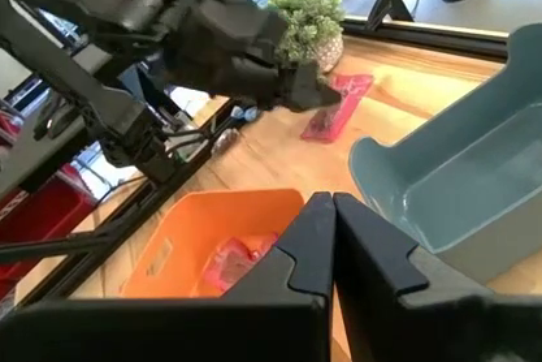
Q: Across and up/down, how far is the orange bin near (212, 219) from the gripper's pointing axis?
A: left 10.8 cm; down 20.1 cm
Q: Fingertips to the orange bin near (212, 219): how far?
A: 39.5 cm
